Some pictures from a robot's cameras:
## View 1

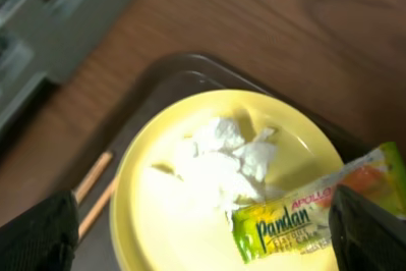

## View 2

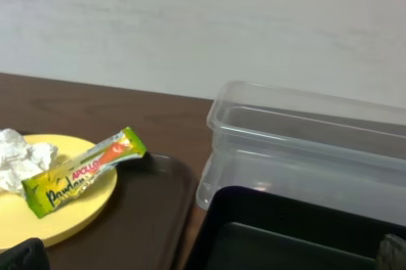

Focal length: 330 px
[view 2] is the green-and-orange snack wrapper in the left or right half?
left
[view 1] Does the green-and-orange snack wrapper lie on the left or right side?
right
